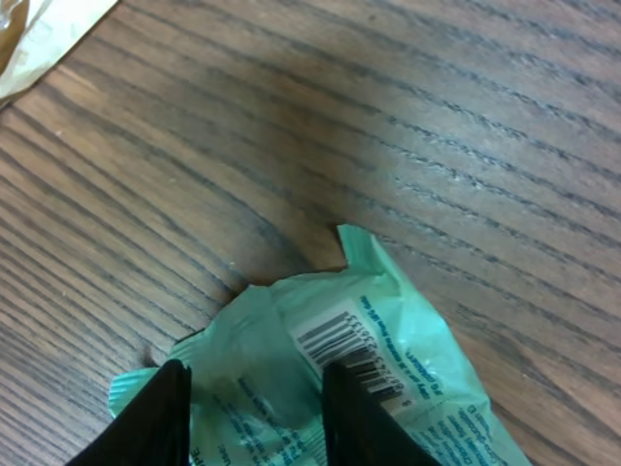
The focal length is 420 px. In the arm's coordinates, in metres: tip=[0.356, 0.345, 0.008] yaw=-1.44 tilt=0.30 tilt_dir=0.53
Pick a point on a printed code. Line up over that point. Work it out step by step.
Printed code: pixel (333, 338)
Spot straight below the gripper: (267, 385)
Error right in the picture: about 0.014 m
Error up in the picture: about 0.013 m
Picture right, in the arm's axes = (cos(yaw), sin(yaw)) = (cos(-1.44), sin(-1.44)) = (0.130, -0.991)
Picture up, in the arm's axes = (-sin(yaw), cos(yaw)) = (0.991, 0.130)
Move = error right * picture right + error up * picture up = 0.014 * (0.130, -0.991) + 0.013 * (0.991, 0.130) = (0.015, -0.012) m
Goal = tip + move = (0.356, 0.345) + (0.015, -0.012) = (0.371, 0.333) m
Distance to move = sqrt(0.015^2 + (-0.012)^2) = 0.019 m
Lined up before moving (within 0.02 m)? 0.019 < 0.02, so yes
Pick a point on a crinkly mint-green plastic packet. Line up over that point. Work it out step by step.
Crinkly mint-green plastic packet: pixel (353, 316)
Spot straight below the gripper: (267, 385)
Error right in the picture: about 0.018 m
Error up in the picture: about 0.018 m
Picture right, in the arm's axes = (cos(yaw), sin(yaw)) = (cos(-1.44), sin(-1.44)) = (0.130, -0.991)
Picture up, in the arm's axes = (-sin(yaw), cos(yaw)) = (0.991, 0.130)
Move = error right * picture right + error up * picture up = 0.018 * (0.130, -0.991) + 0.018 * (0.991, 0.130) = (0.020, -0.015) m
Goal = tip + move = (0.356, 0.345) + (0.020, -0.015) = (0.376, 0.330) m
Distance to move = sqrt(0.020^2 + (-0.015)^2) = 0.025 m
Lined up before moving (within 0.02 m)? 0.025 >= 0.02, so no
